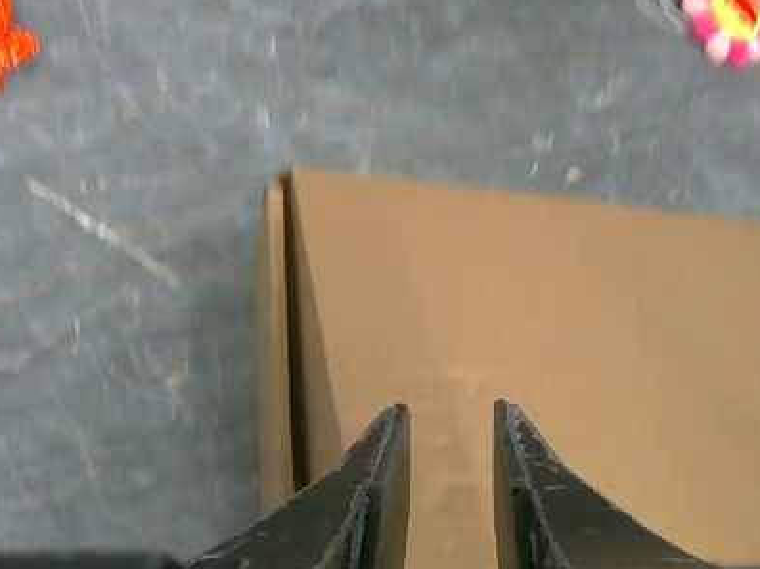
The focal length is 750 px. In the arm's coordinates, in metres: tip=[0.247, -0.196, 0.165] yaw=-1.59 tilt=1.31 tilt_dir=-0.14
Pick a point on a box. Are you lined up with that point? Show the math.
Box: at (701, 364)
Spot straight below the gripper: (288, 531)
Error right in the picture ≈ 0.123 m
Error up in the picture ≈ 0.051 m
Picture right, in the arm's axes = (cos(yaw), sin(yaw)) = (cos(-1.59), sin(-1.59)) = (-0.019, -1.000)
Picture up, in the arm's axes = (-sin(yaw), cos(yaw)) = (1.000, -0.019)
Move = error right * picture right + error up * picture up = 0.123 * (-0.019, -1.000) + 0.051 * (1.000, -0.019) = (0.049, -0.124) m
Goal = tip + move = (0.247, -0.196) + (0.049, -0.124) = (0.296, -0.320) m
Length of the move = sqrt(0.049^2 + (-0.124)^2) = 0.133 m
Lined up (within 0.02 m)? 0.133 >= 0.02, so no
